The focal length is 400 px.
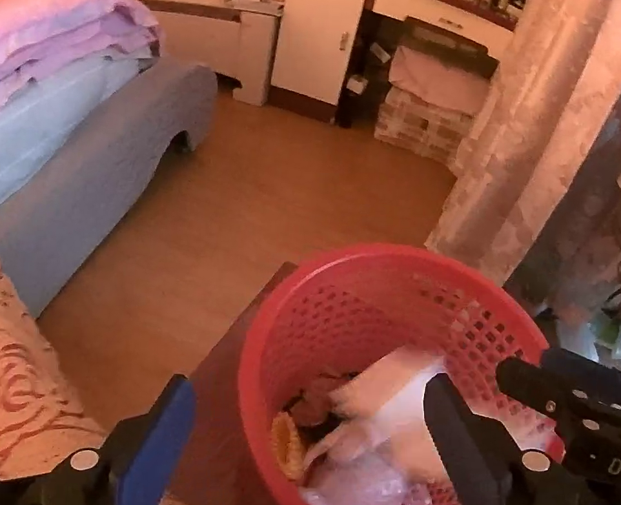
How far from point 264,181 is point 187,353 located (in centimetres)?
60.3

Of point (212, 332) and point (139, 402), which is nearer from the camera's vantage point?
point (139, 402)

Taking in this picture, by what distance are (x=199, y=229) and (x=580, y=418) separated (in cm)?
98.4

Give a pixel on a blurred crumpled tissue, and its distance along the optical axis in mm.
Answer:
(383, 402), 262 mm

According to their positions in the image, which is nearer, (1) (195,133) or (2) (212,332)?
(2) (212,332)

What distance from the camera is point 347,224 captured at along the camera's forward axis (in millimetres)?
1122

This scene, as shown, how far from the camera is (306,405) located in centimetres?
28.4

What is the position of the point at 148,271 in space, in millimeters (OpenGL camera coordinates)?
(-385, -41, -891)

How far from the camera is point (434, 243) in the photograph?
2.913 ft

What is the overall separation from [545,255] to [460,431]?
0.887 metres

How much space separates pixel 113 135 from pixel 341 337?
29.92 inches

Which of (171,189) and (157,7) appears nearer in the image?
(171,189)

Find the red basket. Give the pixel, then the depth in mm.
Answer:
(308, 299), 246 mm

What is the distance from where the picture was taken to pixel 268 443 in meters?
0.165

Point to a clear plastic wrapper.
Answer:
[360, 489]

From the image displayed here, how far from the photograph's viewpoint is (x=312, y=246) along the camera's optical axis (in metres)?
1.041

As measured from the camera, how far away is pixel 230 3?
130.5 centimetres

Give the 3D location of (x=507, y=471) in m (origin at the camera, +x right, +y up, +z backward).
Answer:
(0.041, -0.044, -0.066)

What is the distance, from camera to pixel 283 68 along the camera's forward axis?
55.16 inches

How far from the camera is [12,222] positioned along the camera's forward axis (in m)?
0.599
